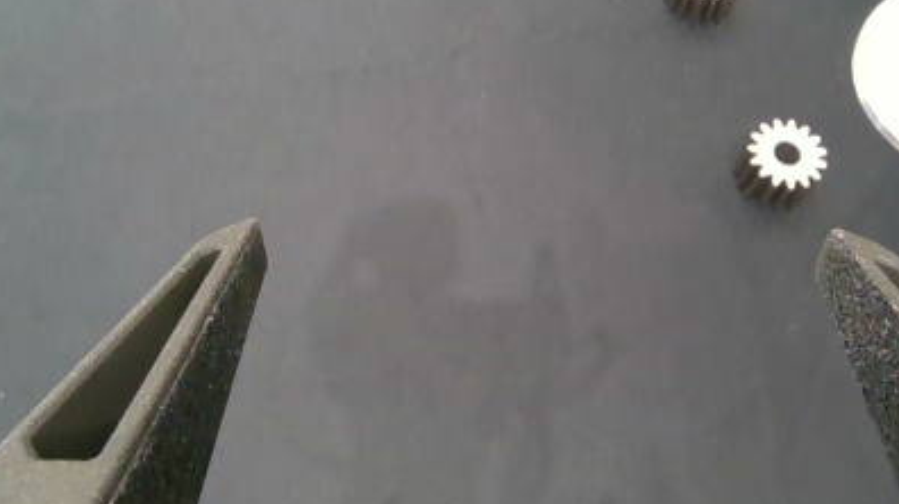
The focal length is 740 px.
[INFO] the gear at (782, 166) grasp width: 2 inches
